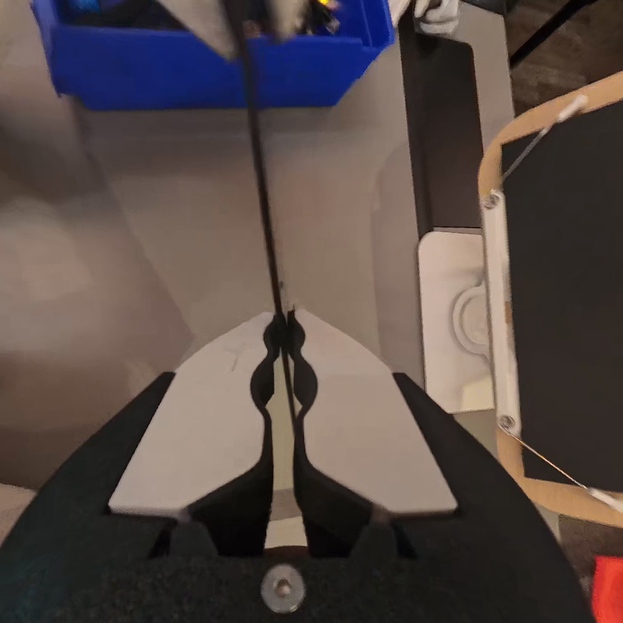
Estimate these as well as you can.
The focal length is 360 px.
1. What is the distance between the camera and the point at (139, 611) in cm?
4.2
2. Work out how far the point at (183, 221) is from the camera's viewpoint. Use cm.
36.1
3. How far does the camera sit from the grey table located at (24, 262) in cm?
30.3
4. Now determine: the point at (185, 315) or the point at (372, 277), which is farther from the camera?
point at (372, 277)
